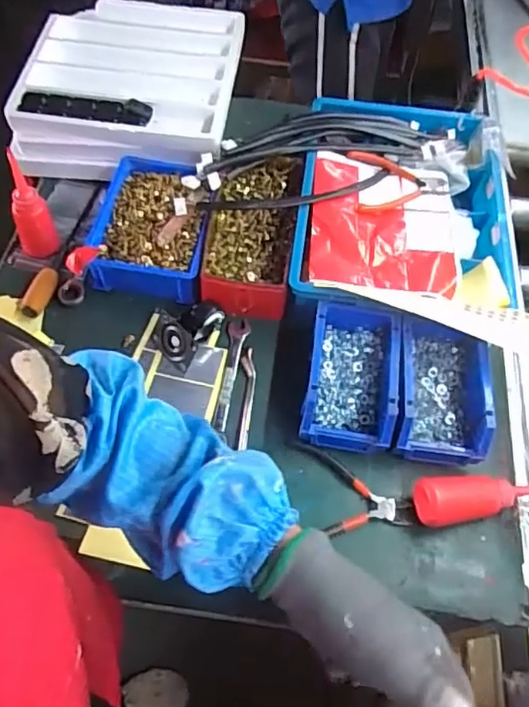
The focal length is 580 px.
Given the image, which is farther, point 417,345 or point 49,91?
point 49,91

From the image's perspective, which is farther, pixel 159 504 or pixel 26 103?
pixel 26 103

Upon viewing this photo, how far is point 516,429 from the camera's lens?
735mm

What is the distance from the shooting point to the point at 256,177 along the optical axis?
838 mm

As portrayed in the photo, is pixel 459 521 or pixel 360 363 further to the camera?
pixel 360 363

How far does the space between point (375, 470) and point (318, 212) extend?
340 mm

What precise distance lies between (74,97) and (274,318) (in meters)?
0.441

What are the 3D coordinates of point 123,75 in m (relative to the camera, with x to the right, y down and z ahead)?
(-0.216, -0.428, 0.866)

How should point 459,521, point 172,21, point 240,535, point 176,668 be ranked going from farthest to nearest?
point 176,668
point 172,21
point 459,521
point 240,535

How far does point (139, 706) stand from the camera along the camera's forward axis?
1.187 m

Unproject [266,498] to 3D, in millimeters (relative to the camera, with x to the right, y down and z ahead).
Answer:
(1, 92, 371)

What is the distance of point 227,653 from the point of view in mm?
1233

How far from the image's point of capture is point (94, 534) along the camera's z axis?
1.982 feet

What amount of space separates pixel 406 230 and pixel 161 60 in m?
0.471

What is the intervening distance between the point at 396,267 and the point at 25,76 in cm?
60.6

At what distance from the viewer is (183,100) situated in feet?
2.764

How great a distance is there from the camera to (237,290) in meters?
0.725

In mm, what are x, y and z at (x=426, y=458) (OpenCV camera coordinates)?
(185, 120, 666)

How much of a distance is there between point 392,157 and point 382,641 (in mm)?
690

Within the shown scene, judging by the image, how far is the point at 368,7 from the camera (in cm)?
109.2

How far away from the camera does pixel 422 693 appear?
0.312 m

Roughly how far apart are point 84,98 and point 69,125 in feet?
0.188

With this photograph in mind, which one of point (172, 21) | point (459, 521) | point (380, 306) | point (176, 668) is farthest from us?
point (176, 668)
